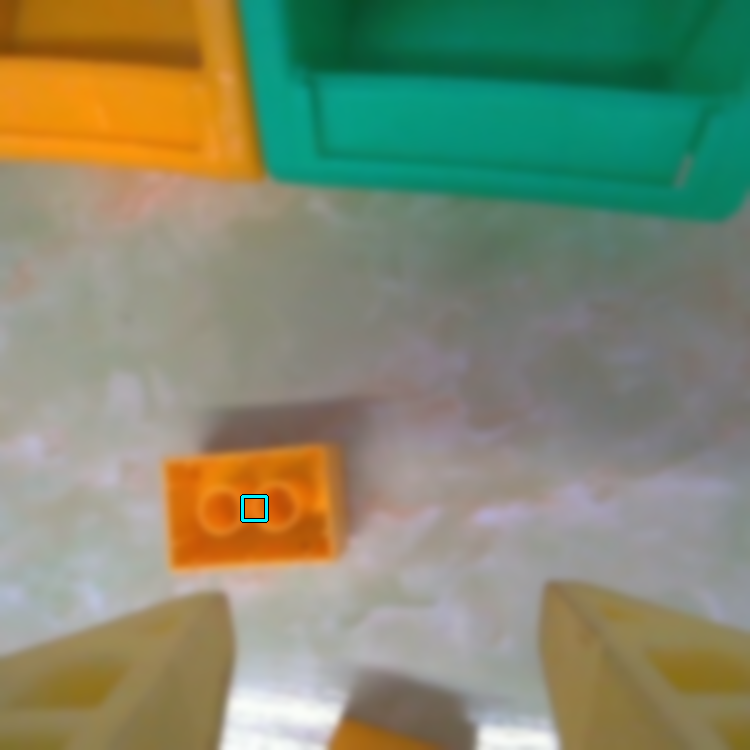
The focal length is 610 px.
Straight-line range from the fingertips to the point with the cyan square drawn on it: 82 mm.
